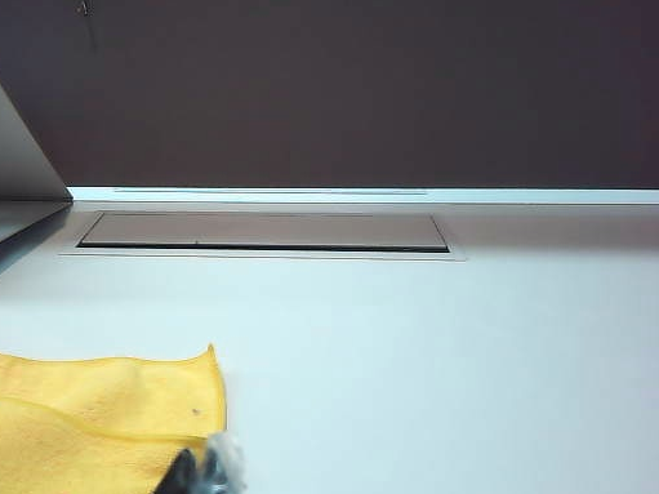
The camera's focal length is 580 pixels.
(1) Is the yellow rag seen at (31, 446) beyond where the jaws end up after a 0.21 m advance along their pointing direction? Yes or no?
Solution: No
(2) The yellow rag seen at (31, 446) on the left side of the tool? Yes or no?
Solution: Yes
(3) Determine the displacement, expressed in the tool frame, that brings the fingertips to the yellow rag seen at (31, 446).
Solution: Left 0.110 m, down 0.172 m, forward 0.137 m
